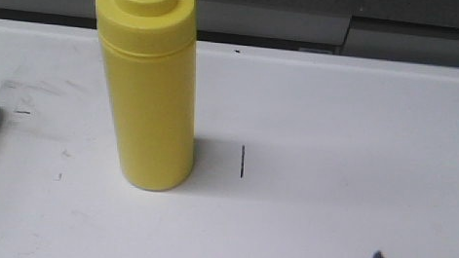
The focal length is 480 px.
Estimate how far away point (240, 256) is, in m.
0.375
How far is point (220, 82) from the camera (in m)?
0.494
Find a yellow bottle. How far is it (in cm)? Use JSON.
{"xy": [144, 7], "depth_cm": 27.8}
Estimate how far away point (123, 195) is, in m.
0.400
